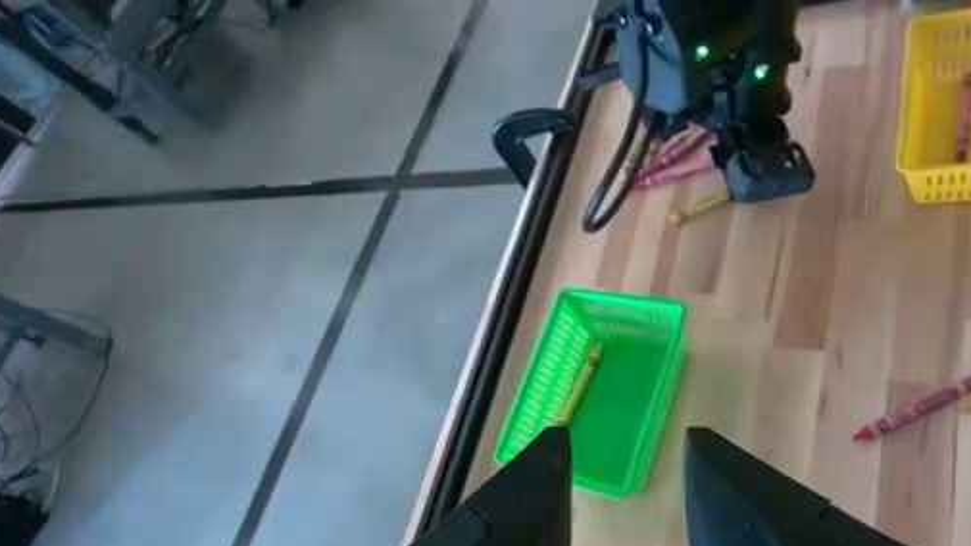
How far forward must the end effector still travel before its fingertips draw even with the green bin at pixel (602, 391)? 0.381 metres
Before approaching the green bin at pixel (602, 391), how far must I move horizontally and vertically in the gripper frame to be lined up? 0.010 metres to the right / 0.153 metres down
